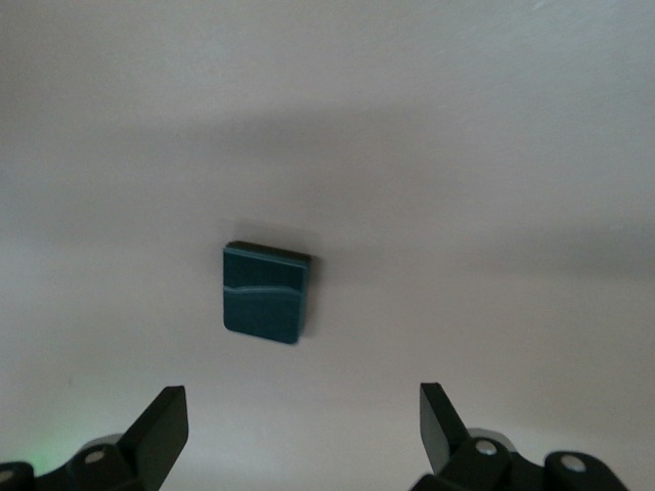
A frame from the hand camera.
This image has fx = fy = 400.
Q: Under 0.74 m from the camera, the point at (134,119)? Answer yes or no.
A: yes
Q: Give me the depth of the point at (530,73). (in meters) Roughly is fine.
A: 0.24
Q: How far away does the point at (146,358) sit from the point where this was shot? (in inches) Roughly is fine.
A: 16
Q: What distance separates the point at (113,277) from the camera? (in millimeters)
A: 371
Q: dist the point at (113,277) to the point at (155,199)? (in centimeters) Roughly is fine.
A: 10
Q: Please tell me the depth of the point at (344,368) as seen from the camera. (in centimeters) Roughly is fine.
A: 36
